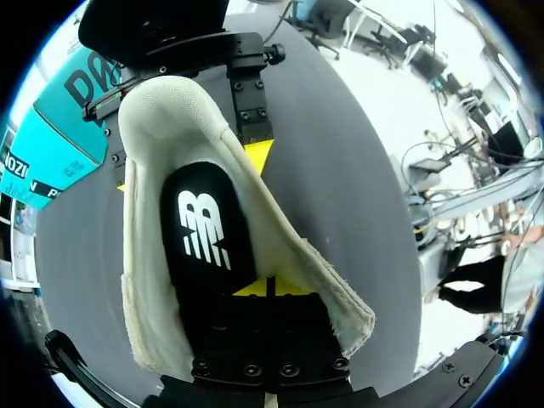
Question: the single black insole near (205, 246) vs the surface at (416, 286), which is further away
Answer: surface at (416, 286)

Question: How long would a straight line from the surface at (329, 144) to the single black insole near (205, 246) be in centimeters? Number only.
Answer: 16.6

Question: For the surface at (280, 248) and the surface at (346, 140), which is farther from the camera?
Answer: surface at (346, 140)

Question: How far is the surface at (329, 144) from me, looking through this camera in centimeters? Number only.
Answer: 18.9

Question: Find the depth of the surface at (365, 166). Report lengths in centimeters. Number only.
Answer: 18.8

